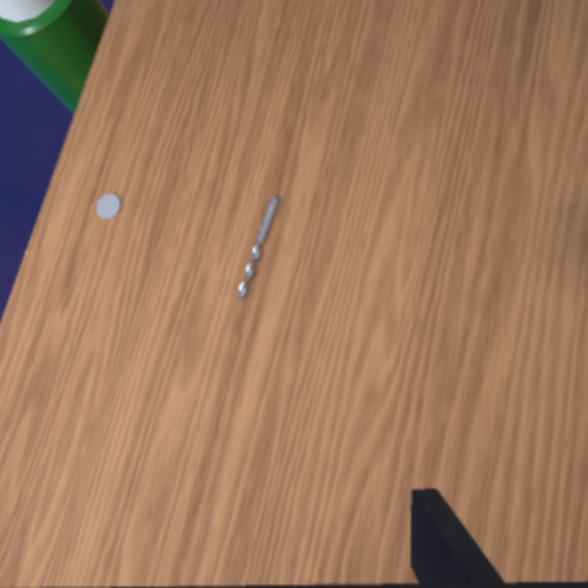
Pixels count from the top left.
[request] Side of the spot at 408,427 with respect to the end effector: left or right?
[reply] It's right for the spot at 408,427.
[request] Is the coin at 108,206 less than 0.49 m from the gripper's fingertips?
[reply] Yes.
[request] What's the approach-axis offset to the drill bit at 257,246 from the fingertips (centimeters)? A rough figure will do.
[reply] 26 cm forward.
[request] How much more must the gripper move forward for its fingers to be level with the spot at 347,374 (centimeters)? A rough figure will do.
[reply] About 22 cm.
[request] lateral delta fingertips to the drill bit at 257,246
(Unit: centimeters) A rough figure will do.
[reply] For the drill bit at 257,246: 2 cm right.
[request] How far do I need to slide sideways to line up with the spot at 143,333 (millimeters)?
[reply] It's 58 mm left.
